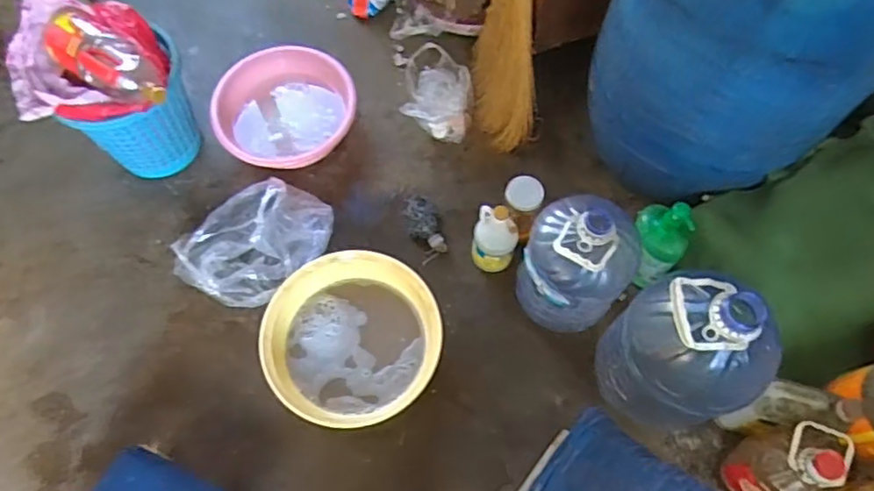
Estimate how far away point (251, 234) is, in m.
1.26
